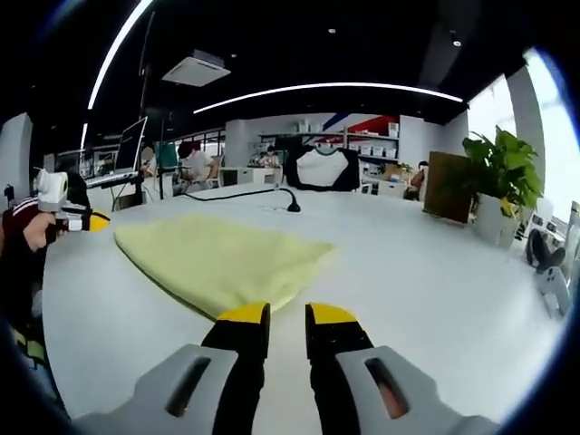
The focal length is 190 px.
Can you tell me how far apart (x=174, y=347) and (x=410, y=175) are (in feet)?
10.452

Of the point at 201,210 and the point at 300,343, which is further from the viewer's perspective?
the point at 201,210

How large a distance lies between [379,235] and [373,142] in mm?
4962

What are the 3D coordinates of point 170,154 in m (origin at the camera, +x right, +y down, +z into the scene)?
(-1.228, -0.655, 1.659)

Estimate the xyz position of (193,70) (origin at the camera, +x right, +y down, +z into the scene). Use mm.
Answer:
(-1547, -2405, 2151)

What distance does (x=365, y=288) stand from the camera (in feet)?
0.667

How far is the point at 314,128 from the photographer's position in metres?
5.213

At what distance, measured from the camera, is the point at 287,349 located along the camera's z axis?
0.125 metres

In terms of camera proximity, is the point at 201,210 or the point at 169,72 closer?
the point at 201,210

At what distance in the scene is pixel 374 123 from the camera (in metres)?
4.413

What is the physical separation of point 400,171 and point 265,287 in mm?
2980

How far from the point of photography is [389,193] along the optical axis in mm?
2502

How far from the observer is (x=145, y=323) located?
4.53 inches

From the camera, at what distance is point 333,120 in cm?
493.5

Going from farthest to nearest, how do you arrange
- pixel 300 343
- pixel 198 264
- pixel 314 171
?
pixel 314 171
pixel 198 264
pixel 300 343

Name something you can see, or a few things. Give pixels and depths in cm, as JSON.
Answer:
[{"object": "garment", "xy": [222, 258], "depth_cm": 25.0}, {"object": "small black stand", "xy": [292, 207], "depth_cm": 53.0}]

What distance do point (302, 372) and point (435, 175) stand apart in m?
0.804

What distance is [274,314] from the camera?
16.3 cm
